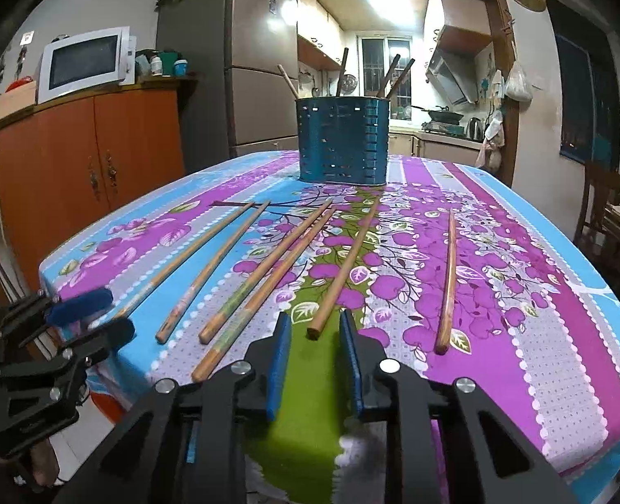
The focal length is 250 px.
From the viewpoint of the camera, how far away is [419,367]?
10.5cm

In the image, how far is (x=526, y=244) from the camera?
20.3cm

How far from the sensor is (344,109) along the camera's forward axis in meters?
0.323

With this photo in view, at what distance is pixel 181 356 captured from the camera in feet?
0.376

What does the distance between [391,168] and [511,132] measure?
47.71 inches

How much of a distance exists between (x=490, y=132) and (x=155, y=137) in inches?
69.13

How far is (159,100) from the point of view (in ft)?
2.471

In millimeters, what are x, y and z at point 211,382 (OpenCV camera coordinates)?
(-31, 40, 67)

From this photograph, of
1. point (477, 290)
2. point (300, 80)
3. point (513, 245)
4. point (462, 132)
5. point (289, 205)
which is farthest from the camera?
point (300, 80)

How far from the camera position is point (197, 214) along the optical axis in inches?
11.85

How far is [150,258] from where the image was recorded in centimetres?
20.8

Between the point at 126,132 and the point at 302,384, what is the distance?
39.81 inches

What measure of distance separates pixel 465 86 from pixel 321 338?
2466 millimetres

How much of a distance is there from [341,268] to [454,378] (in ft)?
0.355

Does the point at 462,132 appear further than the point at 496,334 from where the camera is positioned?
Yes

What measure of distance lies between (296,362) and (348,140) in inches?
12.90

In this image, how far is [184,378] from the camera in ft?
0.337

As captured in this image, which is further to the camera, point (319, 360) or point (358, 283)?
point (358, 283)

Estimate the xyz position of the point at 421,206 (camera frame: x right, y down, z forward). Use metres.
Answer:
(0.141, -0.059, 0.296)

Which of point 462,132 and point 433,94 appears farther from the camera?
point 433,94

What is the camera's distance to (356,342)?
9.0 centimetres

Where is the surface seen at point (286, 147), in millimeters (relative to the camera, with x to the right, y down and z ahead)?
(-125, -550, 1250)

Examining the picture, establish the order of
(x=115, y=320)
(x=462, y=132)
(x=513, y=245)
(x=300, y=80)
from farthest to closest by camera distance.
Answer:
(x=300, y=80), (x=462, y=132), (x=513, y=245), (x=115, y=320)
